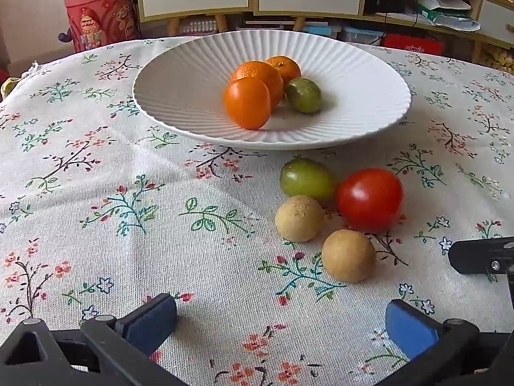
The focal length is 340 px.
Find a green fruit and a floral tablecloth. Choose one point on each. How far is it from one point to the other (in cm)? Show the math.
Green fruit: at (304, 95), depth ≈ 24.5 cm
Floral tablecloth: at (111, 207), depth ≈ 18.8 cm
Offset in the image plane ≈ 15.0 cm
Depth offset = 24.5 − 18.8 = 5.7 cm
Distance = √(offset in the image plane² + depth offset²) = √(15.0² + 5.7²) = 16.0 cm
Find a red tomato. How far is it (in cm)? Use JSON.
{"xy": [369, 199], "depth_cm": 17.3}
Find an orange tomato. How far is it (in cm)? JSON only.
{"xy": [247, 103], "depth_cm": 21.2}
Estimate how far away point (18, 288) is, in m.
0.142
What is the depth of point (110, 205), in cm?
18.9
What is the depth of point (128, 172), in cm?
20.8
